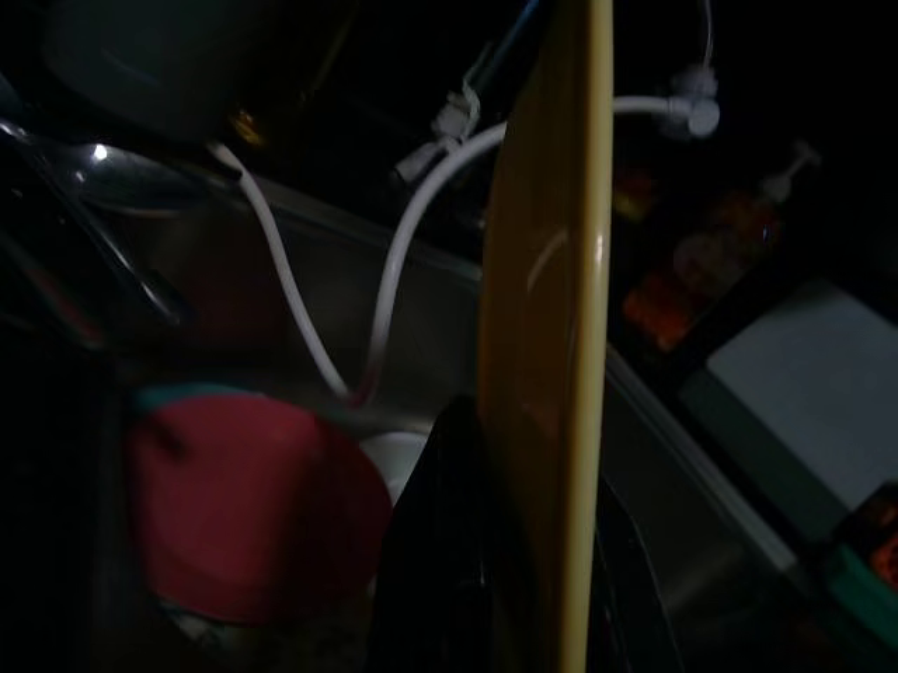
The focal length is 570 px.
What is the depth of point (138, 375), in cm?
43.9
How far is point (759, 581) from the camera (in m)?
0.488
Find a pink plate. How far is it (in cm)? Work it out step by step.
Pixel: (253, 504)
Edge pixels: (132, 522), (385, 490)
Size in pixels = √((385 − 132)² + (522 − 490)²) = 255 px
True size ≈ 19.1 cm
Distance = focal length × true size ÷ size in pixels = 570 × 19.1 ÷ 255 = 42.7 cm
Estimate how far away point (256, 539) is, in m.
0.407
